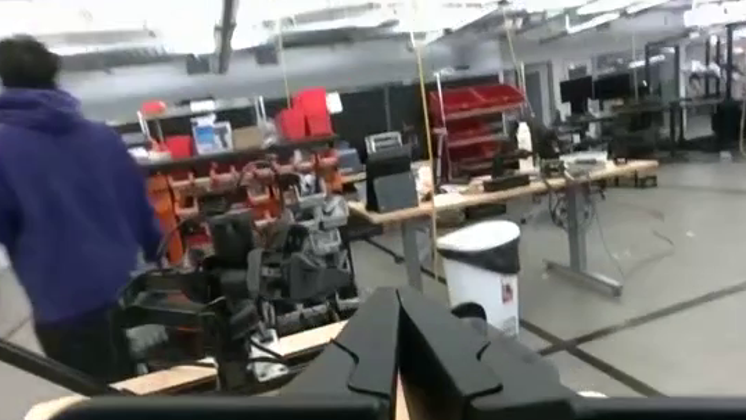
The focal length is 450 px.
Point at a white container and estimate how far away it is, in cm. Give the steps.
Pixel: (479, 250)
Opposite edges: (447, 278), (516, 278)
Size in the image = 516 − 447 = 69 px
Physical size ≈ 35.3 cm
Distance from the camera = focal length × physical size / size in the image = 450 × 35.3 / 69 = 230.2 cm
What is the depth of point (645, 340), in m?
2.200
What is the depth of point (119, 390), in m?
0.672
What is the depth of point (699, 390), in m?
1.790
